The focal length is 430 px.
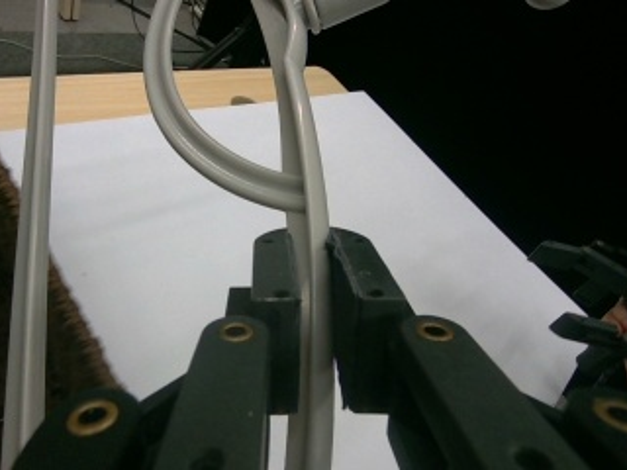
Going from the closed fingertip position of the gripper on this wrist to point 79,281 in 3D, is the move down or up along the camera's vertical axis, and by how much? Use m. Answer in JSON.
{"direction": "down", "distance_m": 0.027}

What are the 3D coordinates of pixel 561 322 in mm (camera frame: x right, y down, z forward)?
(192, 68, 348)

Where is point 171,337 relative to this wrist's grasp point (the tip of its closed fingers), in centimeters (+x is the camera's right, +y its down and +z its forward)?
(-10.8, 7.1, 20.2)

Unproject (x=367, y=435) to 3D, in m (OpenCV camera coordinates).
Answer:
(0.043, 0.165, 0.353)

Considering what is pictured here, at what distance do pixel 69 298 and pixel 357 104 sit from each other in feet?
1.99

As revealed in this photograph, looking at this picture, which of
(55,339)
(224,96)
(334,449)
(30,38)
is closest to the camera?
(55,339)

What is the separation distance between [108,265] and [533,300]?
0.54 meters

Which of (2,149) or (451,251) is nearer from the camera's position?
(2,149)

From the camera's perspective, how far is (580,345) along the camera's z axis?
59.3 cm

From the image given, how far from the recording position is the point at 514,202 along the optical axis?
3.951 feet

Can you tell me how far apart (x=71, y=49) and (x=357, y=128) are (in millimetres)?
1315

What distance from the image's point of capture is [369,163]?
61.3cm

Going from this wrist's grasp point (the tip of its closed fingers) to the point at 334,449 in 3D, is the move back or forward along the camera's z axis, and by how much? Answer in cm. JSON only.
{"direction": "forward", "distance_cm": 21.5}

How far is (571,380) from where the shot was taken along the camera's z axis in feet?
1.73

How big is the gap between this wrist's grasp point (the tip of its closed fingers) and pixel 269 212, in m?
0.34

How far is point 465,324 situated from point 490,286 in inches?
3.81

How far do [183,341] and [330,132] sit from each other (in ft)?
1.29

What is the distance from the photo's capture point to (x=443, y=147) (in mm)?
1246

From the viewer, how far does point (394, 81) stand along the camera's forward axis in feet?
4.17

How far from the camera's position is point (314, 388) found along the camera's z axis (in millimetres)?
90

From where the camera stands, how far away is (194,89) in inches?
21.74

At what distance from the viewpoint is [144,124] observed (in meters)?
0.44

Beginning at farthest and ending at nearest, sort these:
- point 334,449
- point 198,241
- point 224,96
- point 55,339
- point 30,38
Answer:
1. point 30,38
2. point 224,96
3. point 198,241
4. point 334,449
5. point 55,339

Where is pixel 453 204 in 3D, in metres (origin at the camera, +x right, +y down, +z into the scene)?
(0.207, -0.046, 0.658)

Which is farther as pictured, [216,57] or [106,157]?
[216,57]

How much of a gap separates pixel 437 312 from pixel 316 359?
42.9 cm

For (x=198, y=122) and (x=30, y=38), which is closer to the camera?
(x=198, y=122)
